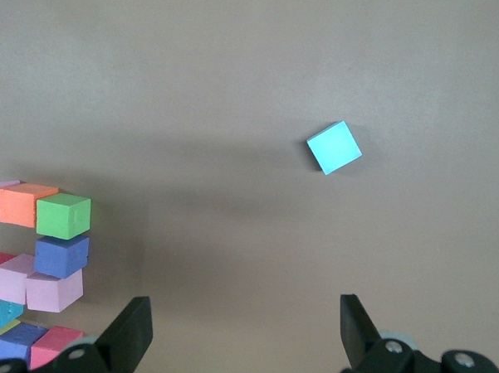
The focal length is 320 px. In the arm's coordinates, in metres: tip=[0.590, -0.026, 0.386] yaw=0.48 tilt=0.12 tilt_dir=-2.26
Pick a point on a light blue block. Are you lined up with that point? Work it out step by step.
Light blue block: at (334, 147)
Spot straight below the gripper: (285, 181)
Error right in the image ≈ 0.075 m
Error up in the image ≈ 0.059 m
Image right, in the arm's axes = (cos(yaw), sin(yaw)) = (cos(0.48), sin(0.48)) = (0.887, 0.462)
Image up, in the arm's axes = (-sin(yaw), cos(yaw)) = (-0.462, 0.887)
Move = error right · image right + error up · image up = 0.075 · (0.887, 0.462) + 0.059 · (-0.462, 0.887) = (0.039, 0.087) m
New position = tip + move = (0.590, -0.026) + (0.039, 0.087) = (0.629, 0.061) m
Length of the move = √(0.039² + 0.087²) = 0.095 m
Lined up (within 0.02 m)? 0.095 ≥ 0.02, so no
